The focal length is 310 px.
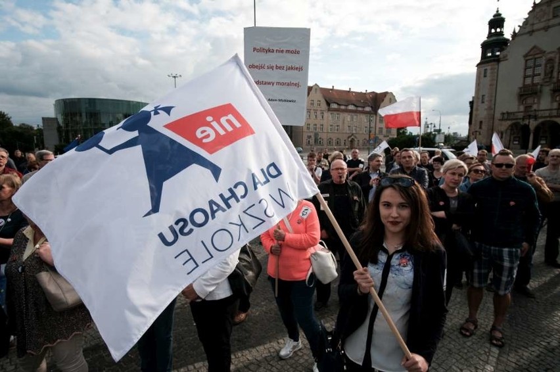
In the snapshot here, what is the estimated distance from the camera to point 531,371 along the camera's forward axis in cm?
291

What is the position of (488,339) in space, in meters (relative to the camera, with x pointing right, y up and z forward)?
(2.26, -1.66, 3.39)

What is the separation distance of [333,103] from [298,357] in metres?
81.2

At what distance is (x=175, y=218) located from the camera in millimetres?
1488

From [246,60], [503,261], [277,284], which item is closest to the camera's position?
[277,284]

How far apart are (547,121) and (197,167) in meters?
56.2

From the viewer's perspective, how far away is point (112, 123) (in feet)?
217

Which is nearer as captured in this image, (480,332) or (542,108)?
(480,332)

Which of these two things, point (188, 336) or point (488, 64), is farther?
point (488, 64)

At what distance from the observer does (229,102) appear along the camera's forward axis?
183 cm

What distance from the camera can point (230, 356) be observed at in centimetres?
233

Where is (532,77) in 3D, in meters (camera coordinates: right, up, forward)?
(36.38, 15.56, 45.03)

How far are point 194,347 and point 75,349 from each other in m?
1.17

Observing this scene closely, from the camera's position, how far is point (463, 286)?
474 cm

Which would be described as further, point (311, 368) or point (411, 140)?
point (411, 140)

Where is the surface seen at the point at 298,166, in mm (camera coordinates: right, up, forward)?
(105, 113, 1824)

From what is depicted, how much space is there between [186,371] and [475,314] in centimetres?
321

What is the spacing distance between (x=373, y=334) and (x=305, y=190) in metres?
0.97

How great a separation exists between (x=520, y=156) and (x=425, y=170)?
4.49 ft

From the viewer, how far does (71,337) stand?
93.4 inches

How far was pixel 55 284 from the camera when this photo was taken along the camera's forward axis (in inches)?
86.0

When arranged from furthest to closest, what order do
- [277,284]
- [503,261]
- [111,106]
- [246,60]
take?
[111,106] > [246,60] > [503,261] > [277,284]

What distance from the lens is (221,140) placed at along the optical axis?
1.71 meters
